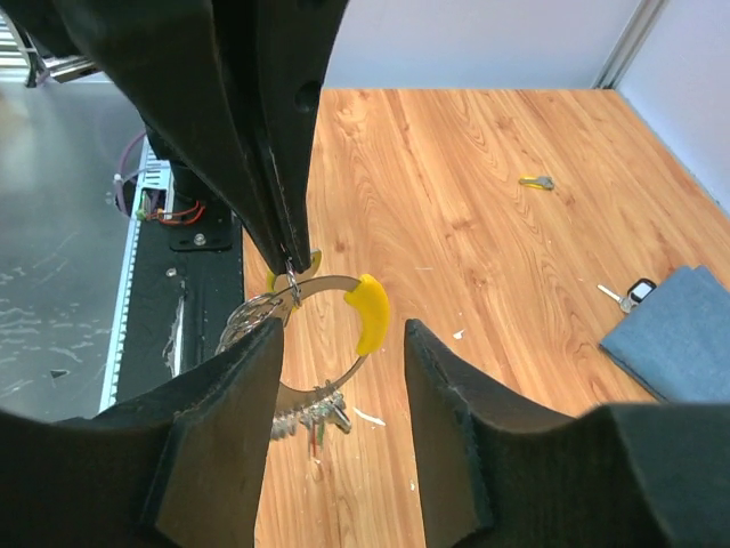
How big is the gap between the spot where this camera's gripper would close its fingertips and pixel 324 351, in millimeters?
320

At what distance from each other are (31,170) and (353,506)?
1.836 ft

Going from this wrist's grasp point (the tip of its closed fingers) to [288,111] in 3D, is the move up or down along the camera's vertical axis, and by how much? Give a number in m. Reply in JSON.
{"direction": "up", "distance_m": 0.060}

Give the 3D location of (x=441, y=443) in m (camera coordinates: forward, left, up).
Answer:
(0.083, -0.015, -0.032)

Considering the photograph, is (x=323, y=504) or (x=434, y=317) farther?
(x=434, y=317)

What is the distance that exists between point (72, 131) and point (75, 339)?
1.114 feet

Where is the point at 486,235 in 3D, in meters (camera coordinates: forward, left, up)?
(0.584, -0.164, 0.047)

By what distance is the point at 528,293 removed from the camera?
0.534m

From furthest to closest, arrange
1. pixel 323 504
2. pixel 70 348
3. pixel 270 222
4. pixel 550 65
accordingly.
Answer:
pixel 550 65
pixel 70 348
pixel 323 504
pixel 270 222

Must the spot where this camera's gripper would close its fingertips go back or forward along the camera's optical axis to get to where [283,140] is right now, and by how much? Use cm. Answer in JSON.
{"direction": "back", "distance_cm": 2.8}

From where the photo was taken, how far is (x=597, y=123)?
776 mm

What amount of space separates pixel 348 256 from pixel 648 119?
67.5cm

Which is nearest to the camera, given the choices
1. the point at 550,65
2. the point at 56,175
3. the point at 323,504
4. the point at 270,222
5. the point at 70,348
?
the point at 270,222

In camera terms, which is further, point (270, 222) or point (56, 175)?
point (56, 175)

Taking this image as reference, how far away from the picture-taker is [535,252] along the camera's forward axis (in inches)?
22.66

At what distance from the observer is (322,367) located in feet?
1.476

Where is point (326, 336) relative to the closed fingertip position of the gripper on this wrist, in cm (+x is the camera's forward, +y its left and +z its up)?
(32.2, 3.0, -4.9)

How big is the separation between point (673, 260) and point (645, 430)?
692mm

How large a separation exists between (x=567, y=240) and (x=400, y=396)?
33.0 centimetres

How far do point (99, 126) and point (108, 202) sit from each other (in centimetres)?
15.9

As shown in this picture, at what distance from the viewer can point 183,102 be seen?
0.301 ft

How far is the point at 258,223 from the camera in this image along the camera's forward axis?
0.141 metres

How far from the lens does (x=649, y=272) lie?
578 mm

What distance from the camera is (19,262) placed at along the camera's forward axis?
0.479 m

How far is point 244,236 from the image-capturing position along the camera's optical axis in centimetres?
53.9

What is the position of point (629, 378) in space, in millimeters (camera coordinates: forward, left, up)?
(480, -292, -117)

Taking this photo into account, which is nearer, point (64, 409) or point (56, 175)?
point (64, 409)
